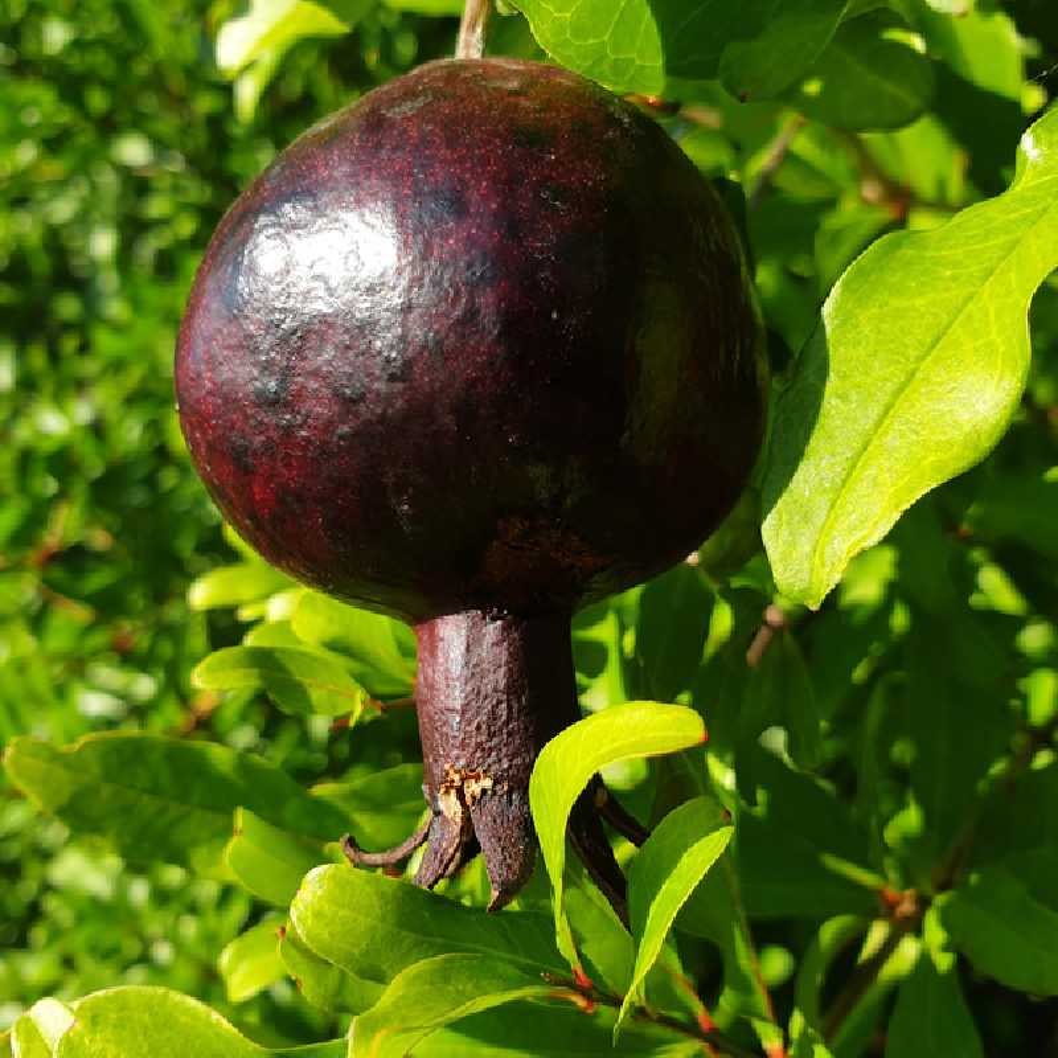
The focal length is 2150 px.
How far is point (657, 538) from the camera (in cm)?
23.0
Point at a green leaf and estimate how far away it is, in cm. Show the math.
Pixel: (406, 926)
Edges: (290, 910), (557, 952)
Span in pixels = √((557 - 290)² + (952 - 910)²) = 270 px
True span ≈ 2.9 cm
Depth = focal length · true span / span in pixels = 2150 · 2.9 / 270 = 23.1 cm
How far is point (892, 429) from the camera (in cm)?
21.0
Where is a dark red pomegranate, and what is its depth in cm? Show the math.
Pixel: (480, 397)
Edges: (467, 66), (493, 899)
Span in pixels = √((493 - 467)² + (899 - 66)²) = 833 px
True span ≈ 8.7 cm
Depth = focal length · true span / span in pixels = 2150 · 8.7 / 833 = 22.5 cm
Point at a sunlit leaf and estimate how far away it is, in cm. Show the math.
Pixel: (585, 763)
Edges: (556, 933), (648, 702)
Span in pixels = √((648 - 556)² + (933 - 702)²) = 249 px
True span ≈ 2.4 cm
Depth = focal length · true span / span in pixels = 2150 · 2.4 / 249 = 20.7 cm
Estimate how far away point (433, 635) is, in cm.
23.7
